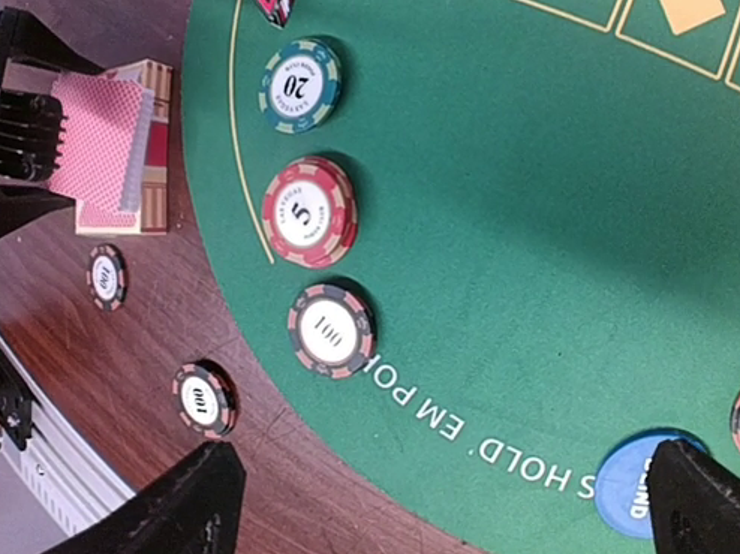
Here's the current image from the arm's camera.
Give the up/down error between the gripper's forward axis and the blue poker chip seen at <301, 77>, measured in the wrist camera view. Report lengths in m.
up 0.056
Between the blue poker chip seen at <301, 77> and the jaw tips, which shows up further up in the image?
the blue poker chip seen at <301, 77>
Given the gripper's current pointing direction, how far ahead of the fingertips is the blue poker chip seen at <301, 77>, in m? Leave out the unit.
0.146
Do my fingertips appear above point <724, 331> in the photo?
no
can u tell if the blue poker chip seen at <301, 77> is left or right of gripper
left
